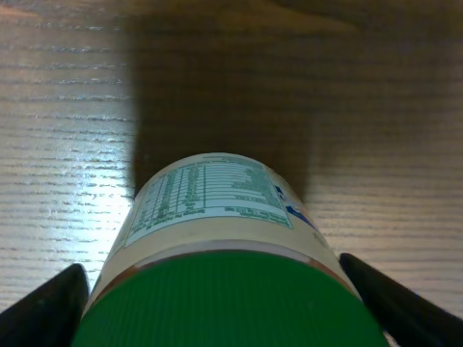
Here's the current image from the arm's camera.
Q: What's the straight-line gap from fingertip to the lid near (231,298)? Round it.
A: ~4 centimetres
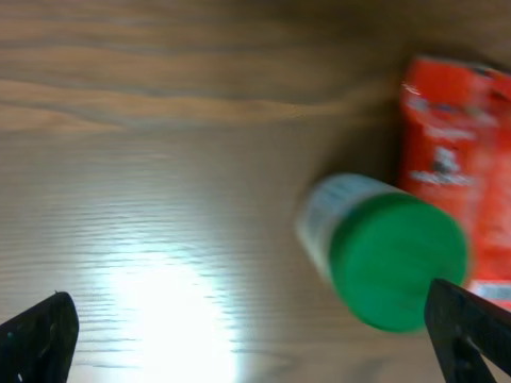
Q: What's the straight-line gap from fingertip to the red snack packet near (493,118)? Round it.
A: ~21 centimetres
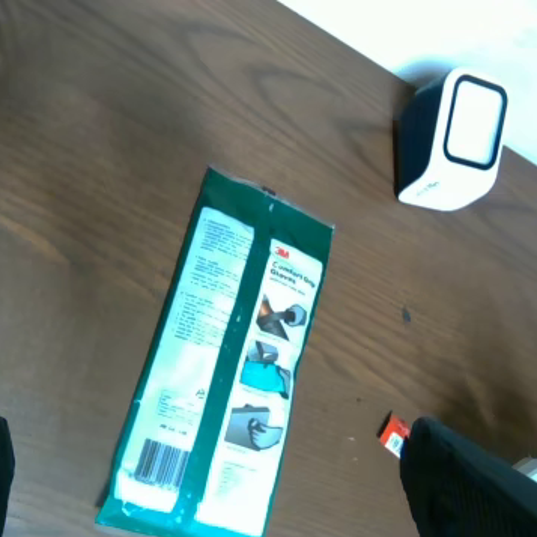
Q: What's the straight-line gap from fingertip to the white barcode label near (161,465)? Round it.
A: ~29 centimetres
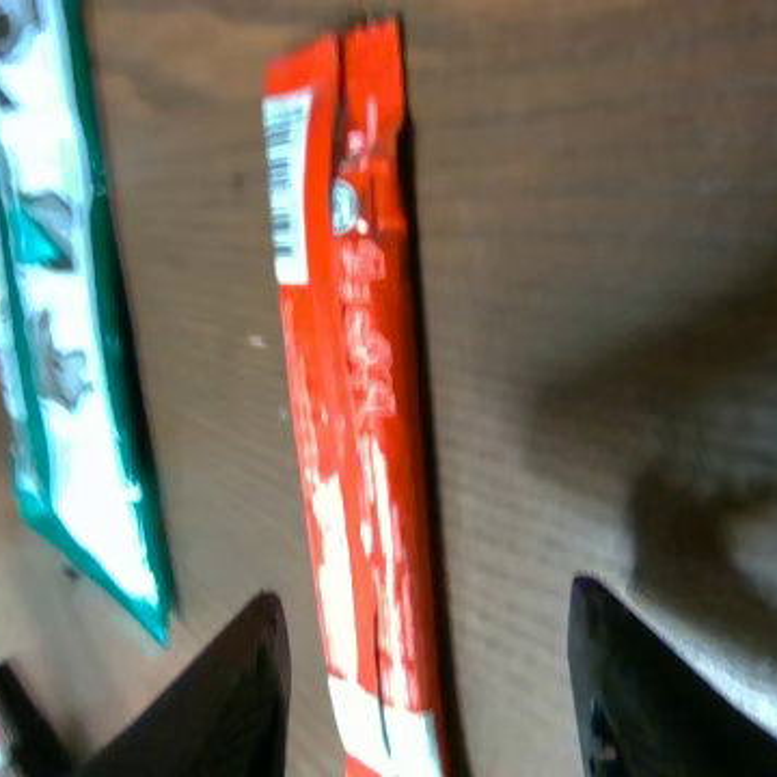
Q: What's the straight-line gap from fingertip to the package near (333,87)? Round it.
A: ~9 centimetres
